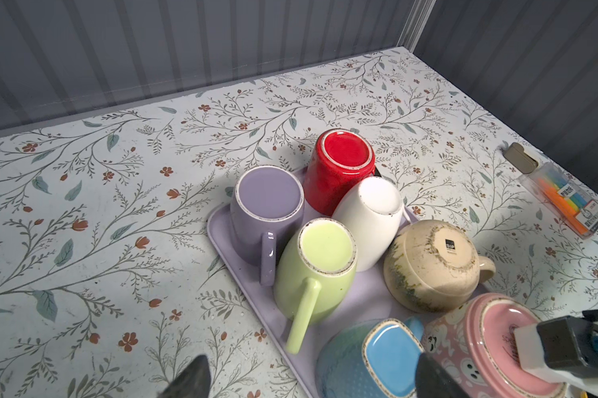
**In the camera image, with column numbers increasing rightward, does the pink patterned mug have a larger or smaller column number than the gripper? Return JSON.**
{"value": "larger"}

**Suppose the image is mirrored across its horizontal midline. Is the pink patterned mug then left or right of centre? Return JSON.**
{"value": "right"}

